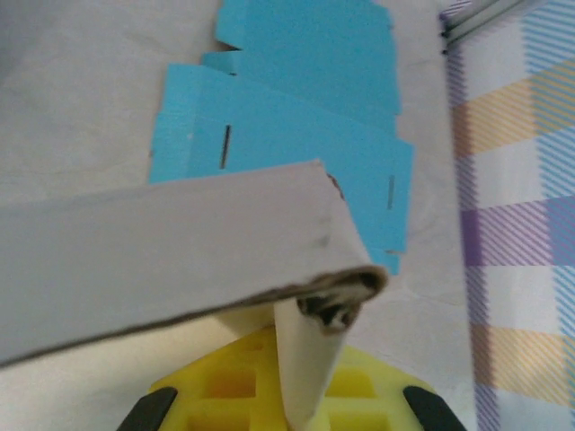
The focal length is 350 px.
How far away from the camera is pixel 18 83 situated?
247 millimetres

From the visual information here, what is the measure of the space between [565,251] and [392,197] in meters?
0.254

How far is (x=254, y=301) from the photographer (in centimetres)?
4.2

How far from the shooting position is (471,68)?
1.855ft

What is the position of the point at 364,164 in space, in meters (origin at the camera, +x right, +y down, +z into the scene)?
(0.087, -0.056, 0.380)

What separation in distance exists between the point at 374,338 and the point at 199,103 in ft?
0.977

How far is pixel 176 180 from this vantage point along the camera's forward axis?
0.282m

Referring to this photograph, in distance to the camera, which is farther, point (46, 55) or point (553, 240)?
point (553, 240)

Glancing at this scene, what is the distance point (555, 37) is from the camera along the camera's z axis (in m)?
0.467

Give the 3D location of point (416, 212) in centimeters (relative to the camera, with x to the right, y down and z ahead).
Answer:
(16.8, -0.6, 44.5)

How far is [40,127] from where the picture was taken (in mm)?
250

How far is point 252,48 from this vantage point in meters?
0.325

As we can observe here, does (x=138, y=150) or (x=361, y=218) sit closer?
(x=138, y=150)

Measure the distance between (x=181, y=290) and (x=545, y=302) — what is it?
0.564 meters

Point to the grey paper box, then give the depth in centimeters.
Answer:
(163,256), 4.5 centimeters

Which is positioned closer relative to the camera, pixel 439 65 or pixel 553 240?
pixel 553 240

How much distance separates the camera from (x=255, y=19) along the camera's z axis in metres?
0.339

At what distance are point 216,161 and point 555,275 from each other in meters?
0.458
